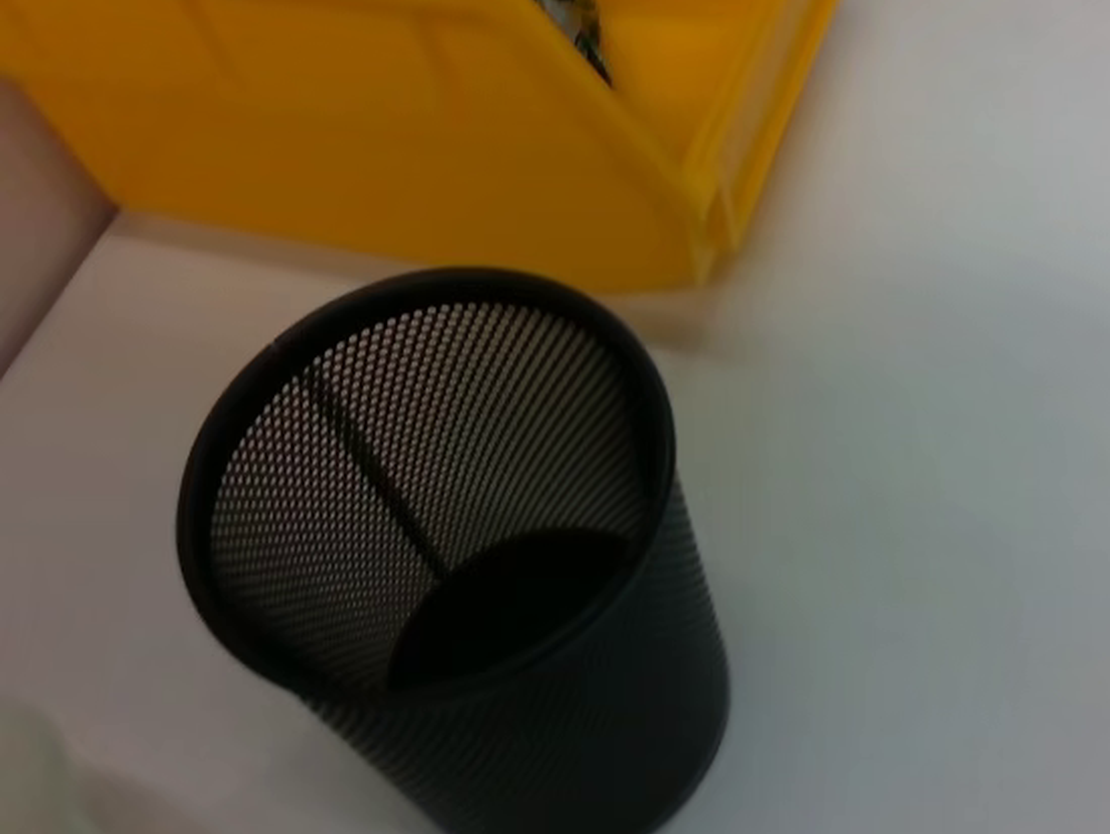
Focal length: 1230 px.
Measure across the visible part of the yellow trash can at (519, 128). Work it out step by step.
Real size ≈ 21.8 cm
Endpoints: (53, 128), (788, 128)
Size in pixels = 788 − 53 = 735 px
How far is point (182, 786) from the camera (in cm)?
28.9
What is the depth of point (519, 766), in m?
0.217
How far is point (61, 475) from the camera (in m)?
0.347
